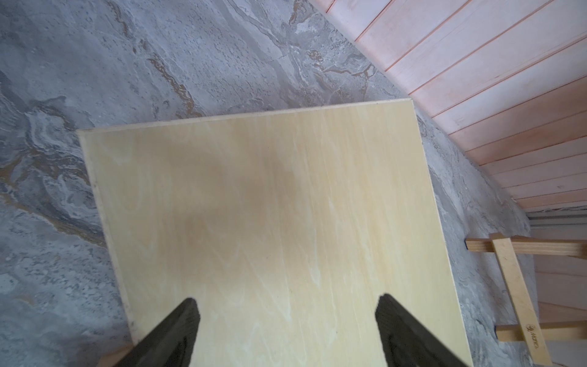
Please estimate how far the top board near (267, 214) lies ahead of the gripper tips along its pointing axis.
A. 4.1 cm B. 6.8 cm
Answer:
B. 6.8 cm
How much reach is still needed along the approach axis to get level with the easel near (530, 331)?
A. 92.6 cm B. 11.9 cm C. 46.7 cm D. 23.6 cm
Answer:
B. 11.9 cm
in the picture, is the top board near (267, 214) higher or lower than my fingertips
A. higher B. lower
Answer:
A. higher
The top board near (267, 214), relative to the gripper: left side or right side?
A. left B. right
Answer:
A. left
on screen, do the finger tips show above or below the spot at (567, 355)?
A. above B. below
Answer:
A. above
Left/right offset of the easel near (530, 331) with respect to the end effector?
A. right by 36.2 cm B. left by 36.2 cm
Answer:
A. right by 36.2 cm
